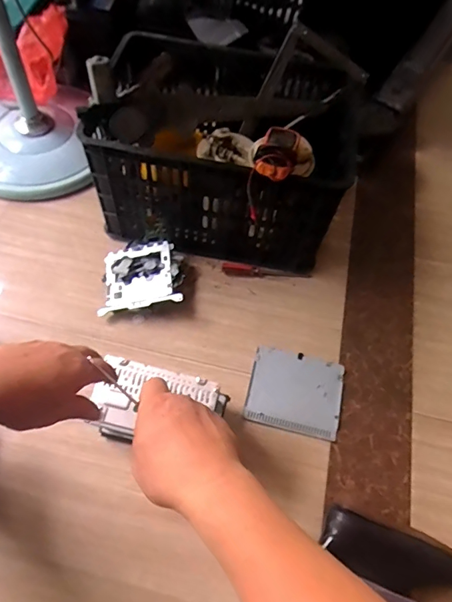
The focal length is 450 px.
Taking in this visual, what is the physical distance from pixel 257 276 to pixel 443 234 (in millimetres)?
513

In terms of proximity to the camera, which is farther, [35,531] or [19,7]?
[19,7]

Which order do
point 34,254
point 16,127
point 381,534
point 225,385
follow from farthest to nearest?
point 16,127, point 34,254, point 225,385, point 381,534

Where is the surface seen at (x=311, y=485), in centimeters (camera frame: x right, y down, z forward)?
(15.2, 33.1, 80.1)

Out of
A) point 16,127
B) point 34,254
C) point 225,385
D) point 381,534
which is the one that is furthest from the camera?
point 16,127

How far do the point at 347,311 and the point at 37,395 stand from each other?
2.455 ft

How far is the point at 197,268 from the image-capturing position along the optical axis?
1.017 meters

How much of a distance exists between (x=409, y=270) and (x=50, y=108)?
1.003m

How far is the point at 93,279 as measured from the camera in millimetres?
967

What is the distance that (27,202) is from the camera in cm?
103.0

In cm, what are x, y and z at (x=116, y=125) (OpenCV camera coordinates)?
(-21.6, -34.5, 88.0)

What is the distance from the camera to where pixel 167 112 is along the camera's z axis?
863mm

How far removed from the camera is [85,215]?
1059mm

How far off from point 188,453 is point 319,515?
54.5cm

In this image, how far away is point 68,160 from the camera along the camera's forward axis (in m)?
1.158

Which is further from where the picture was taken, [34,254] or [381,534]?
[34,254]

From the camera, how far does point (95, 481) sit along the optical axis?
2.541 feet

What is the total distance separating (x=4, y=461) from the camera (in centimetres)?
77.3

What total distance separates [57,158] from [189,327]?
1.908 ft

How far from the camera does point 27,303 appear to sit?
932 millimetres

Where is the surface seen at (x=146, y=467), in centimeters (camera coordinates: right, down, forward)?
(-6.0, 12.5, 33.6)

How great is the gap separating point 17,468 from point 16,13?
1.107m

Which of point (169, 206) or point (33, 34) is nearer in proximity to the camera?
point (169, 206)
